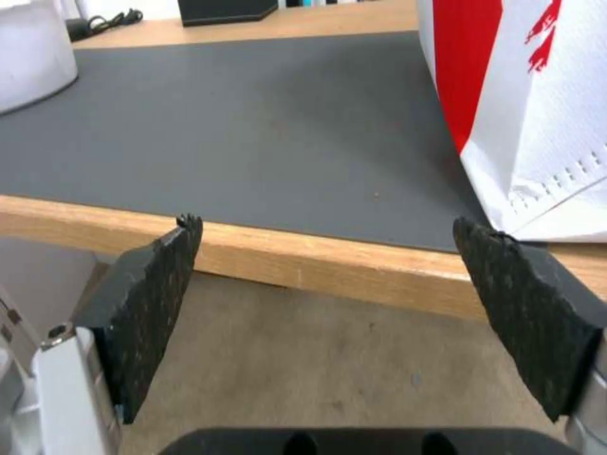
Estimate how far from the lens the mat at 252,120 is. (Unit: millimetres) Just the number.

326

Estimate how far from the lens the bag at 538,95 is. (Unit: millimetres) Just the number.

154

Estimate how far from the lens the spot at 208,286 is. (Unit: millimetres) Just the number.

1314

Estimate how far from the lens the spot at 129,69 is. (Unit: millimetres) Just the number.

521

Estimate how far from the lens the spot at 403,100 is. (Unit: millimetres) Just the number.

314

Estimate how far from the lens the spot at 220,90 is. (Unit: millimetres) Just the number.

400

